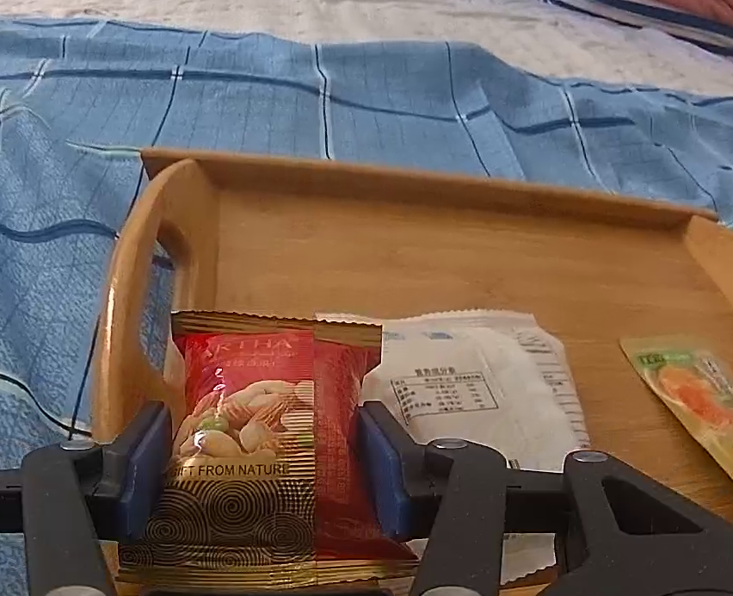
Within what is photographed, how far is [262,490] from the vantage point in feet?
0.406

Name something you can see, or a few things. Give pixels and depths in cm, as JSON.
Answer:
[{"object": "red nut packet", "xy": [261, 432], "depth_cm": 13.4}]

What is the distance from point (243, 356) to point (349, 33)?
24.44 inches

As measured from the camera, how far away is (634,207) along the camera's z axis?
381mm

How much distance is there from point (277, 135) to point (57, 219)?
0.169m

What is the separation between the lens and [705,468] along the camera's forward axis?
22.9cm

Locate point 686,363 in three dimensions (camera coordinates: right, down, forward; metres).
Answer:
(0.155, 0.033, 0.283)

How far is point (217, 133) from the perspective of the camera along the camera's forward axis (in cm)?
39.2

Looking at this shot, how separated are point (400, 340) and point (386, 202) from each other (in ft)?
0.459

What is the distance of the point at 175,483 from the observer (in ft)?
0.400

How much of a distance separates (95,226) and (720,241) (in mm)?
365

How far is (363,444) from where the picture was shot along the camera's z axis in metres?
0.134

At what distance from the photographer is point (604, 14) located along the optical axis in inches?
44.28

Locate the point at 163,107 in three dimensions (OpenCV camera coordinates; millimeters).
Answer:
(-134, -128, 404)

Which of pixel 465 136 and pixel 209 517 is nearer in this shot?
pixel 209 517

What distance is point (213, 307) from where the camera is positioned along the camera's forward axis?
252 millimetres

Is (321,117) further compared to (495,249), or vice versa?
(321,117)

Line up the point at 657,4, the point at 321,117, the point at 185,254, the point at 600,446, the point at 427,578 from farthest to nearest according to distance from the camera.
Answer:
the point at 657,4 > the point at 321,117 > the point at 185,254 > the point at 600,446 > the point at 427,578
